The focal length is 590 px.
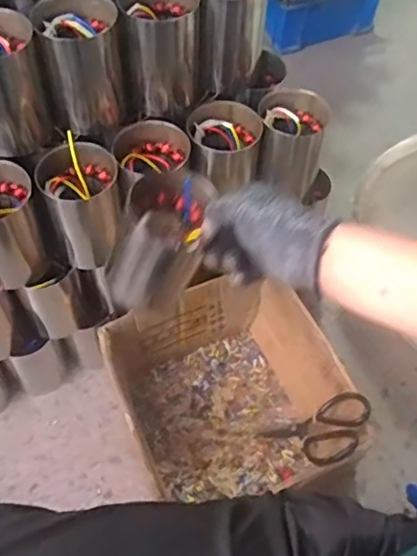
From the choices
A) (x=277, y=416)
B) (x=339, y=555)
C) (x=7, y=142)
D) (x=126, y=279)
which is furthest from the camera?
(x=277, y=416)

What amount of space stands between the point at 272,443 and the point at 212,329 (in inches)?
7.83

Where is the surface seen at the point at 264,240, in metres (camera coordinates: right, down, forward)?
(0.048, -0.033, 0.505)

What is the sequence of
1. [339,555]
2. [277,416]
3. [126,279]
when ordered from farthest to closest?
[277,416] → [126,279] → [339,555]

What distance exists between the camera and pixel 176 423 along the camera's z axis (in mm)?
899

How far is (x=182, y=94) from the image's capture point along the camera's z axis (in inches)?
28.95

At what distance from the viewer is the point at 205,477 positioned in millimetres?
858

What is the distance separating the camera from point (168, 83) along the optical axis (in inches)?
28.29

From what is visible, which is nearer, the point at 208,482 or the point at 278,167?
the point at 278,167

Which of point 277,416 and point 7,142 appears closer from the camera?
point 7,142

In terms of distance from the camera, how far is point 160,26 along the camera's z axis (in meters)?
0.649

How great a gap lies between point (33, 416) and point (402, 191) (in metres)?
0.816

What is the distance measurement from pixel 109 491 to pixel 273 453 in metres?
0.244

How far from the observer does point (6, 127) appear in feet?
2.202

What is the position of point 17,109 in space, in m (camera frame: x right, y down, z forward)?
(-0.215, -0.191, 0.659)

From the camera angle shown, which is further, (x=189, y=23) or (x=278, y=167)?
(x=278, y=167)

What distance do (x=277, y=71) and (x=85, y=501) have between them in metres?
0.661

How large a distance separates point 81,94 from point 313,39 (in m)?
1.016

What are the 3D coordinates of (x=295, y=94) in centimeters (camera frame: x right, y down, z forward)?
(11.6, -24.3, 77.4)

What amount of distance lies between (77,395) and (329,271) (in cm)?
58.6

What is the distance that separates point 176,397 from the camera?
36.35 inches

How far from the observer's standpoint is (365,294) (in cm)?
48.2

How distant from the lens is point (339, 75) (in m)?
1.497
